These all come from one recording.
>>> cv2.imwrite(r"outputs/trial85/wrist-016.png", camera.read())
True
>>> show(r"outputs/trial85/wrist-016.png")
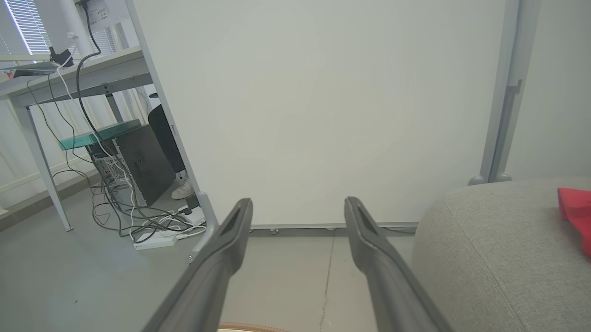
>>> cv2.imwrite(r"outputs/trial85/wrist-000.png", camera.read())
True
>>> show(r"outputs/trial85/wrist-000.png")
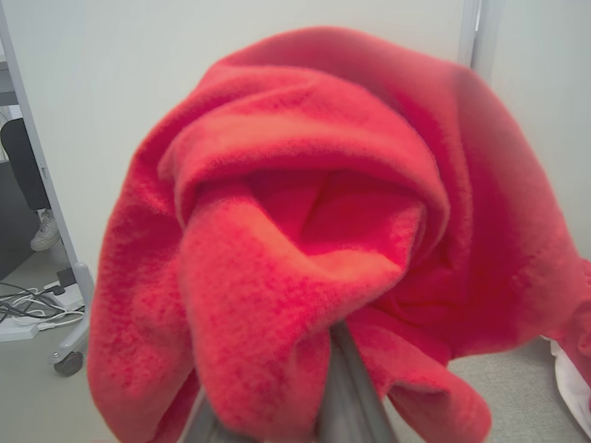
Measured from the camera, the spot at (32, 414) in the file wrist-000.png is 59 centimetres away.
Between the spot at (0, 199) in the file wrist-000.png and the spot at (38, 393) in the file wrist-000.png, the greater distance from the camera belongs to the spot at (0, 199) in the file wrist-000.png.
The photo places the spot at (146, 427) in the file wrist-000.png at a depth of 9 centimetres.
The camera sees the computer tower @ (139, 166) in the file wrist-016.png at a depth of 124 centimetres.
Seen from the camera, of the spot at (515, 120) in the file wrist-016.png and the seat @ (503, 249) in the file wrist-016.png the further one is the spot at (515, 120) in the file wrist-016.png.
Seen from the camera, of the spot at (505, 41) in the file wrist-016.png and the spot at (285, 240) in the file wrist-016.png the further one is the spot at (285, 240) in the file wrist-016.png.
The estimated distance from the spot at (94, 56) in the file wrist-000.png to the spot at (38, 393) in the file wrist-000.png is 74 centimetres.
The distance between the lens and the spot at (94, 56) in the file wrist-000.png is 58 centimetres.
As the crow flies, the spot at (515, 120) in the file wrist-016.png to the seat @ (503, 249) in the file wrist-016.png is 49 centimetres.
